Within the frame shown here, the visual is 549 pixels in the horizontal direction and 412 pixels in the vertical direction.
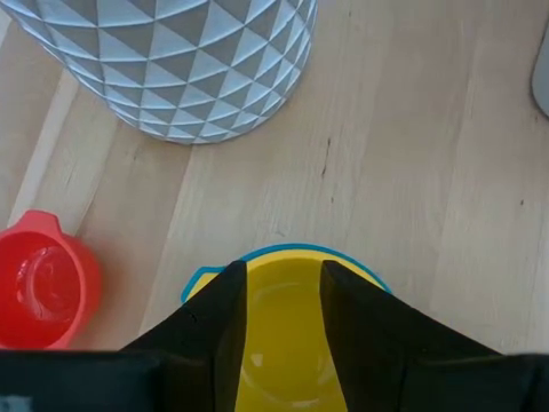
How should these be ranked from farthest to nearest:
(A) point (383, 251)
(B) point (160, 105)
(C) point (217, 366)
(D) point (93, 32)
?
(A) point (383, 251)
(B) point (160, 105)
(D) point (93, 32)
(C) point (217, 366)

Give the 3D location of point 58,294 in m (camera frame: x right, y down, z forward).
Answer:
(-0.115, 0.047, 0.189)

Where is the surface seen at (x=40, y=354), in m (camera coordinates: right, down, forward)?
(-0.023, 0.014, 0.034)

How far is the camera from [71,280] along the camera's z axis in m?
0.189

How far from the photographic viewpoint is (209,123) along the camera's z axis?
0.177 m

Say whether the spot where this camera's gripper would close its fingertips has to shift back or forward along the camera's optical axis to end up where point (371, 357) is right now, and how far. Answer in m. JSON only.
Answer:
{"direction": "back", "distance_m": 0.036}

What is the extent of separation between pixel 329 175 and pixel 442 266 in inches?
2.93

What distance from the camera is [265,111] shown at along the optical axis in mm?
196

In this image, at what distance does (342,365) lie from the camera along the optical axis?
0.088m

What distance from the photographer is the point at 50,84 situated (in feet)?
0.729

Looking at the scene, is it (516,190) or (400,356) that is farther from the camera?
(516,190)

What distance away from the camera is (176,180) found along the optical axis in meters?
0.207

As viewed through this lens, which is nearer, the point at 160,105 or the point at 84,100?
the point at 160,105

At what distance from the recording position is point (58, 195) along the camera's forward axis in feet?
0.679

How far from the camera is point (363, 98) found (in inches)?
8.63

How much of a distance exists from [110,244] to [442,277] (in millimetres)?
178

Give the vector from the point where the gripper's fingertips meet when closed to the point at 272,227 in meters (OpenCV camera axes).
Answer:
(-0.003, -0.009, 0.093)

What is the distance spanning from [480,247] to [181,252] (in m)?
0.158

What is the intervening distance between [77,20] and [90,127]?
0.411ft

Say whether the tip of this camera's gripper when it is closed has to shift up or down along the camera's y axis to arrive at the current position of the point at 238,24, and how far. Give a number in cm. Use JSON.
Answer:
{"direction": "up", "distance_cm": 8.0}

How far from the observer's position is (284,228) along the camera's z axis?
0.202 m

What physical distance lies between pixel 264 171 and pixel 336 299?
0.414ft

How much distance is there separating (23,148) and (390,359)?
9.29 inches

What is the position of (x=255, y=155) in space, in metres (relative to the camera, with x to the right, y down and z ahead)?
(-0.011, -0.029, 0.210)

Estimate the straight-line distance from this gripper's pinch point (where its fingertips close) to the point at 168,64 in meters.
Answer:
0.081

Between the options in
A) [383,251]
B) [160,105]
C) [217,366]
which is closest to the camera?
[217,366]

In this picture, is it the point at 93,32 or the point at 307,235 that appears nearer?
the point at 93,32
